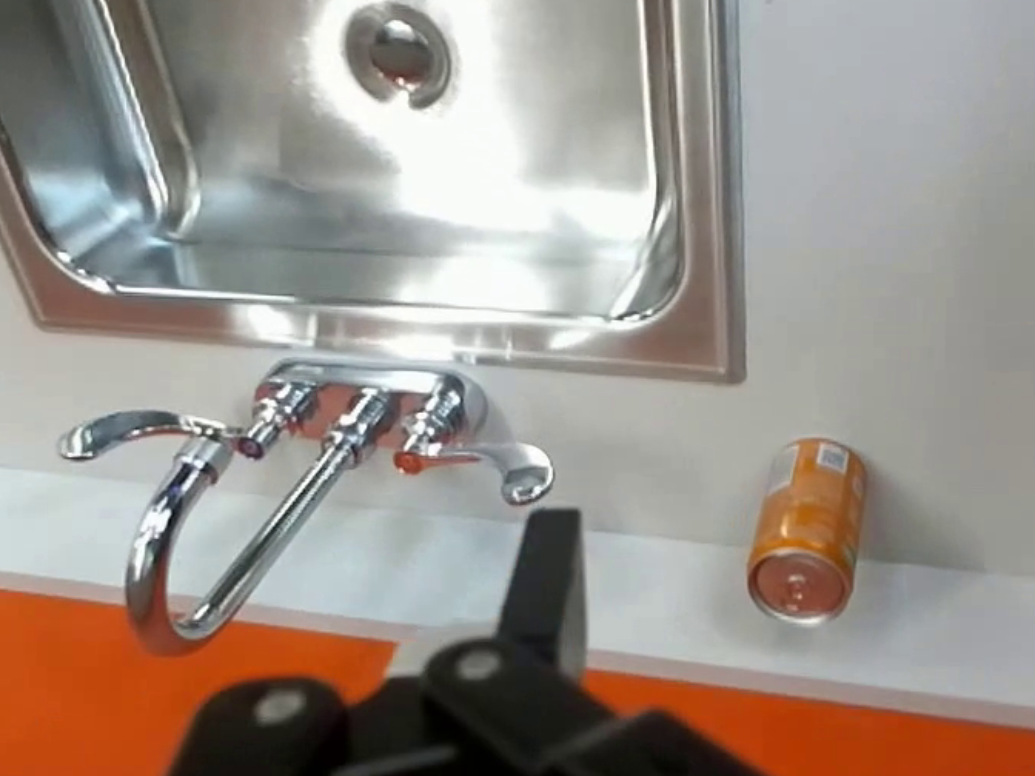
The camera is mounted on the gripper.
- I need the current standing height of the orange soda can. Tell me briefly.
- It stands 4.0 inches high.
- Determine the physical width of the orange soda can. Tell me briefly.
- Approximately 2.3 inches.
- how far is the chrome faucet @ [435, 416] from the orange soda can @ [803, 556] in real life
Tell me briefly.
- roughly 9.8 inches
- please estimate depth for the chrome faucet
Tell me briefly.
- Somewhere near 27.4 inches.
